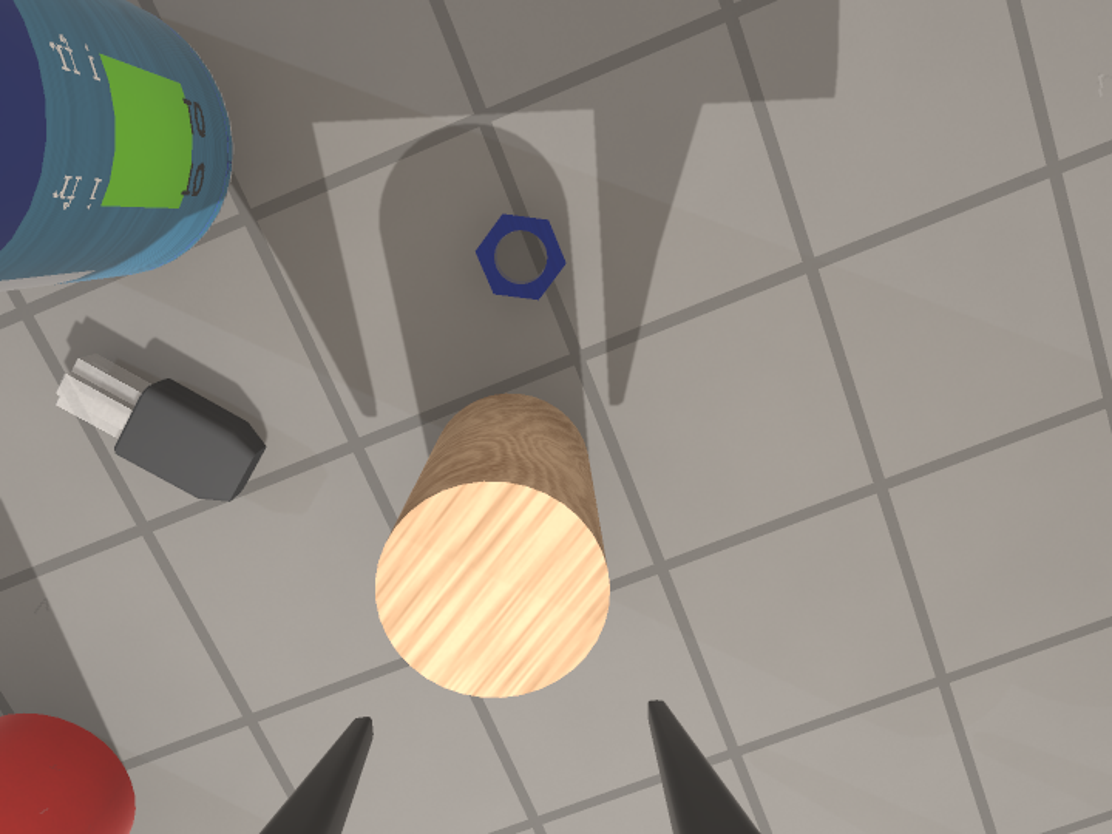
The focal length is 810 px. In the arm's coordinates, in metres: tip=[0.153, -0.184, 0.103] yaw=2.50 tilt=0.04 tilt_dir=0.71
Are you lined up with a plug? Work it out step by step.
Plug: at (164, 428)
Going straight down, the gripper lands at: (520, 582)
Offset right in the picture: about -0.070 m
Offset up in the picture: about 0.044 m
Picture right, in the arm's axes = (cos(yaw), sin(yaw)) = (cos(2.50), sin(2.50)) = (-0.801, 0.598)
Picture up, in the arm's axes = (-sin(yaw), cos(yaw)) = (-0.598, -0.801)
Move = offset right * picture right + offset up * picture up = -0.070 * (-0.801, 0.598) + 0.044 * (-0.598, -0.801) = (0.030, -0.077) m
Target = tip + move = (0.153, -0.184) + (0.030, -0.077) = (0.183, -0.261) m
Distance to move = sqrt(0.030^2 + (-0.077)^2) = 0.083 m
Lined up (within 0.02 m)? 0.083 >= 0.02, so no
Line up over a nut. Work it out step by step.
Nut: at (505, 281)
Going straight down, the gripper lands at: (520, 582)
Offset right in the picture: about 0.002 m
Offset up in the picture: about 0.070 m
Picture right, in the arm's axes = (cos(yaw), sin(yaw)) = (cos(2.50), sin(2.50)) = (-0.801, 0.598)
Picture up, in the arm's axes = (-sin(yaw), cos(yaw)) = (-0.598, -0.801)
Move = offset right * picture right + offset up * picture up = 0.002 * (-0.801, 0.598) + 0.070 * (-0.598, -0.801) = (-0.043, -0.055) m
Target = tip + move = (0.153, -0.184) + (-0.043, -0.055) = (0.110, -0.239) m
Distance to move = sqrt((-0.043)^2 + (-0.055)^2) = 0.070 m
Lined up before the move (within 0.02 m)? 0.070 >= 0.02, so no
